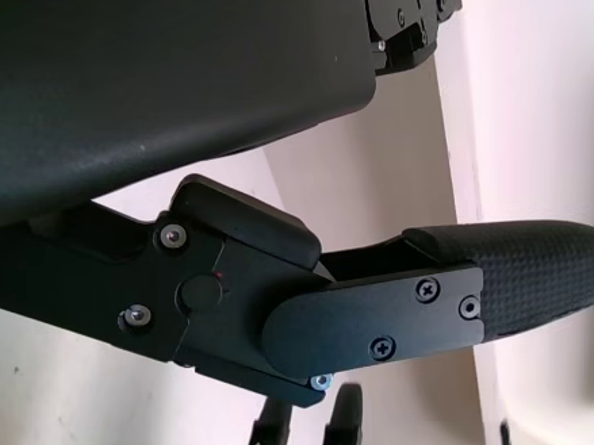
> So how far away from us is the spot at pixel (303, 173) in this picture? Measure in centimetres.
61.0 centimetres
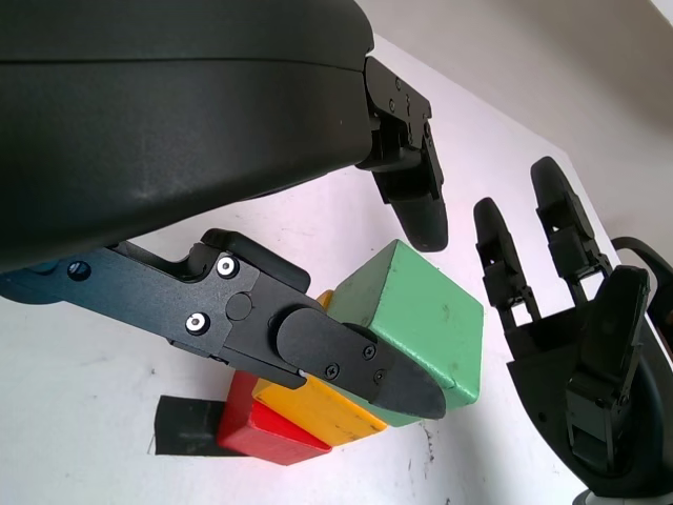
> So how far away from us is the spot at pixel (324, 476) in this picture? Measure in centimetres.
22.6 centimetres
